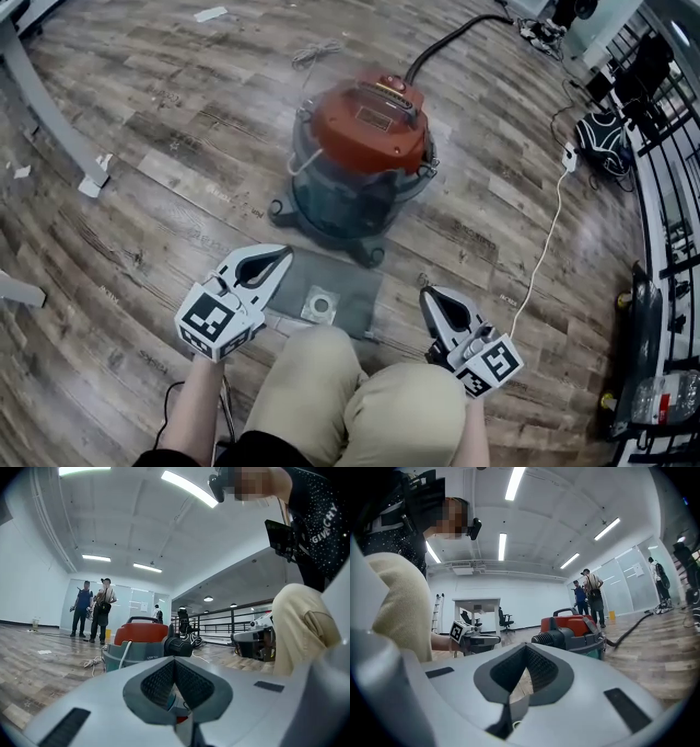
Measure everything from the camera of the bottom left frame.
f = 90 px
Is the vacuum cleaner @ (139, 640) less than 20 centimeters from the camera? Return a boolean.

false

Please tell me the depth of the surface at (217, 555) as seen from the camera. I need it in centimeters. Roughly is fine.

271 centimeters

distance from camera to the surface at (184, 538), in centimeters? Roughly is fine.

312 centimeters

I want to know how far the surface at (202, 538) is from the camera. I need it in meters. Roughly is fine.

3.06 meters

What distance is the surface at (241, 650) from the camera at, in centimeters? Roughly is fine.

25 centimeters

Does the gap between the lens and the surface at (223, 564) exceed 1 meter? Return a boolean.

true

